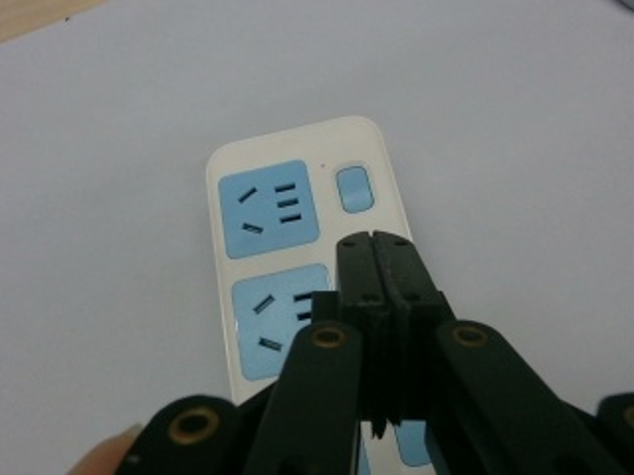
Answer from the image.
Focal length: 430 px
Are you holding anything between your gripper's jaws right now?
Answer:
No, the jaws are closed together with nothing visible between them.
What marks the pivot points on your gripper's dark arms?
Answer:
Brass-coloured rings
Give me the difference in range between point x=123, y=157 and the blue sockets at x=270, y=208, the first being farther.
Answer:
52 millimeters
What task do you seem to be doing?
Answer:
Possibly pressing a power strip switch
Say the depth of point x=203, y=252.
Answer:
190 millimeters
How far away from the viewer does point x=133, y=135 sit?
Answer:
216 millimeters
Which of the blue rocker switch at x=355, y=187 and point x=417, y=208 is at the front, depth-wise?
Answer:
the blue rocker switch at x=355, y=187
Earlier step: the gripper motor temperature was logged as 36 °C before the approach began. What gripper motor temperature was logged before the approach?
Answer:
36 °C
